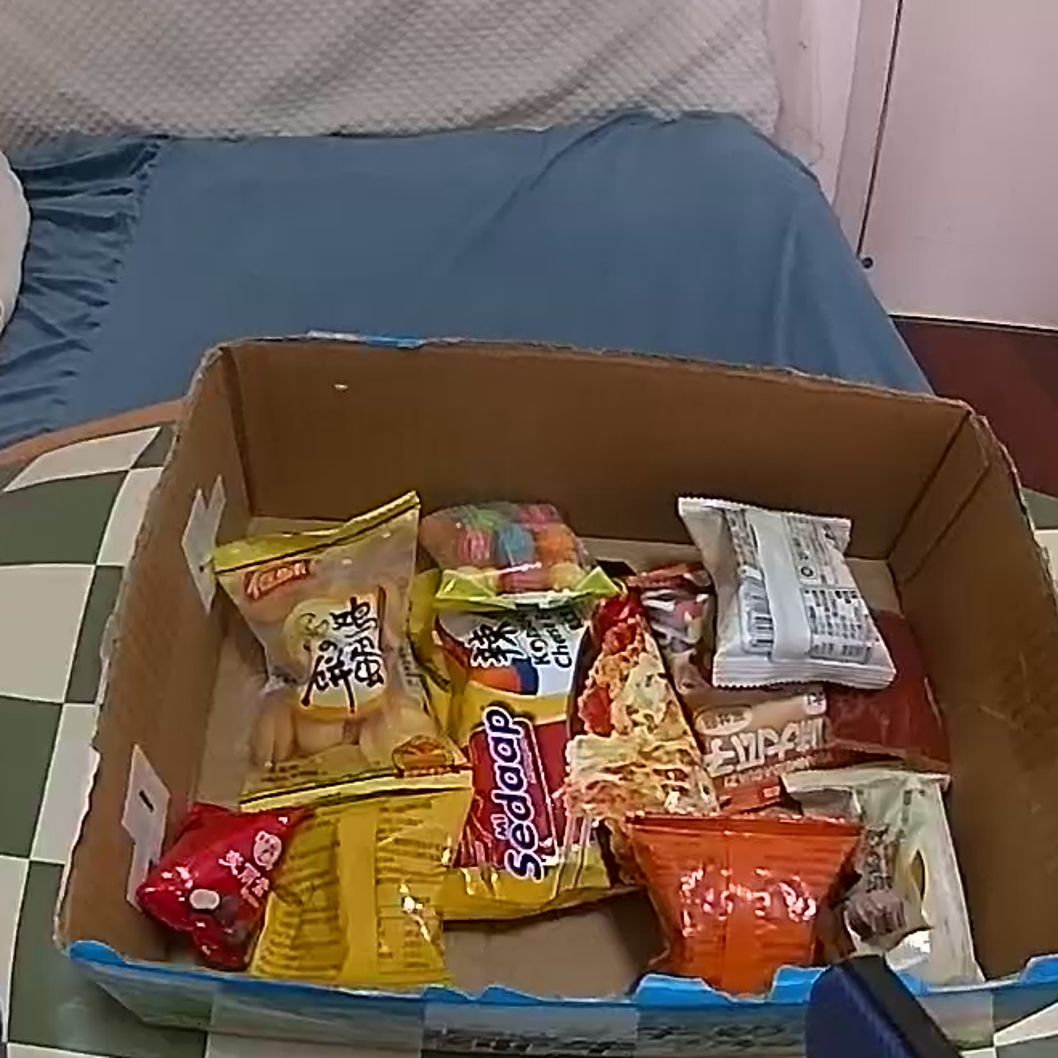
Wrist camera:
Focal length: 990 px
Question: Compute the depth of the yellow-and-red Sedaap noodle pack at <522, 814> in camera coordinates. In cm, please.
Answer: roughly 35.8 cm

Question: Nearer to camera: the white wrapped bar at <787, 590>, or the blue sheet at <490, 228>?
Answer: the white wrapped bar

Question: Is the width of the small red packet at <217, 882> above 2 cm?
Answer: yes

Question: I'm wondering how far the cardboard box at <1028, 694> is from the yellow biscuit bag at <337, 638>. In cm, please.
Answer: roughly 27.5 cm

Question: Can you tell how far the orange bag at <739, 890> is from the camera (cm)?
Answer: roughly 32.1 cm

